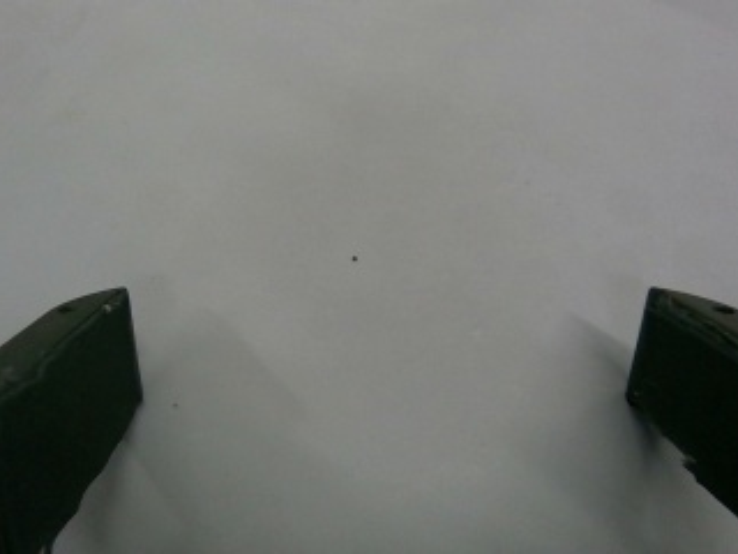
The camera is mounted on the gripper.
**Question:** Work out how far the surface at x=653, y=188 is from the camera's viewpoint. Report lengths in metres.
**Answer:** Roughly 0.120 m

**Question:** Measured from the camera, is the surface at x=104, y=384 farther than the surface at x=68, y=213? Write 1 for yes and 0 for no.
**Answer:** 0

**Question:** The surface at x=68, y=213 from the surface at x=104, y=384, distance? Report lengths in metres.
**Answer:** Roughly 0.056 m

**Question:** Checking: how far is the surface at x=515, y=331 from my camera right now? Report lengths in metres.
**Answer:** Roughly 0.103 m

